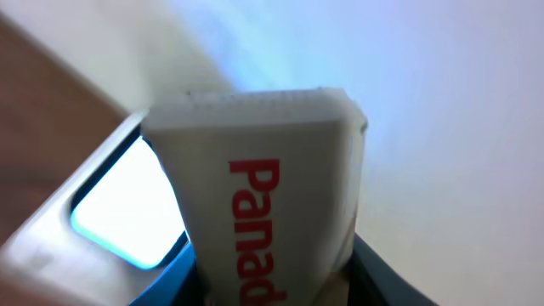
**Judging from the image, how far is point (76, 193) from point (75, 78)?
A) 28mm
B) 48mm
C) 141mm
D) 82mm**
C) 141mm

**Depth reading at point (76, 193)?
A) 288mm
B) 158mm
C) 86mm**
B) 158mm

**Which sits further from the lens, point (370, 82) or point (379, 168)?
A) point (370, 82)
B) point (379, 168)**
B) point (379, 168)

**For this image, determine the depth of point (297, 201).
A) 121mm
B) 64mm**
B) 64mm

